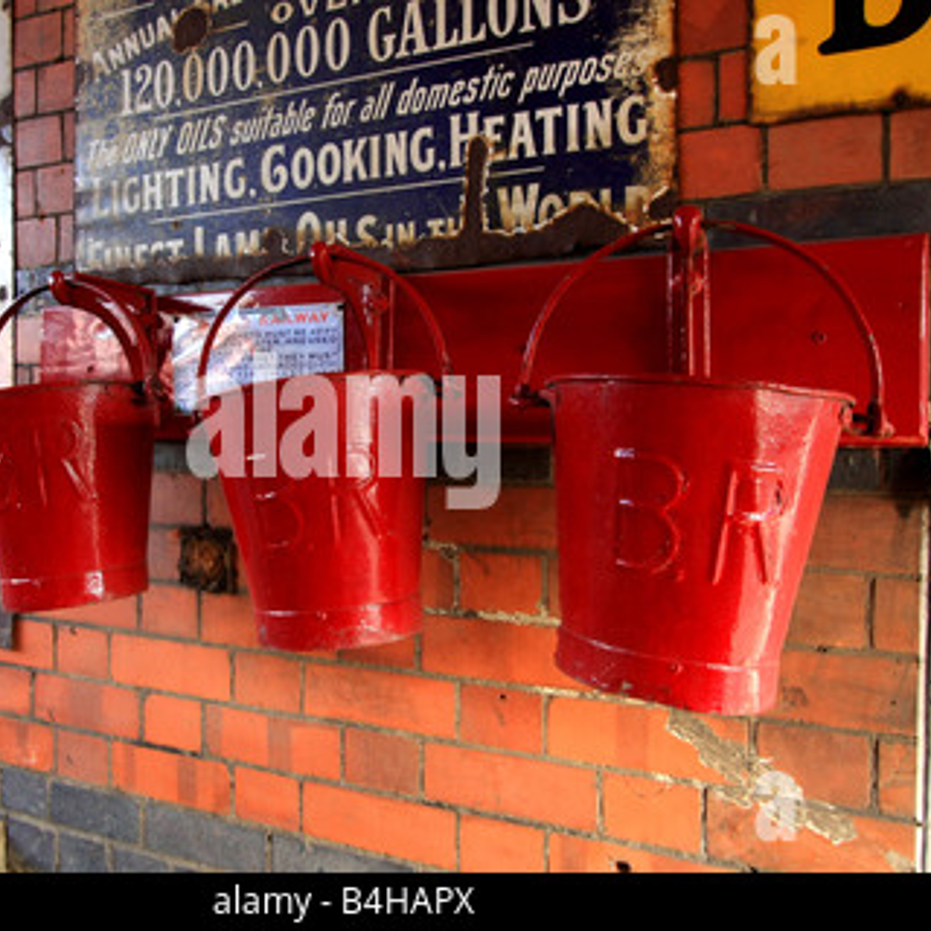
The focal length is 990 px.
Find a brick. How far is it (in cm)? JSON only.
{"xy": [807, 842], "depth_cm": 107.3}
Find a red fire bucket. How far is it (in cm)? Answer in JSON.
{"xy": [688, 507], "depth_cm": 80.1}
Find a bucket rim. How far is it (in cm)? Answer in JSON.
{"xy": [705, 382], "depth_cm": 78.9}
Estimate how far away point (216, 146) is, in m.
1.343
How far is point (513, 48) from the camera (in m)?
1.162
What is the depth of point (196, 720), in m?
1.398
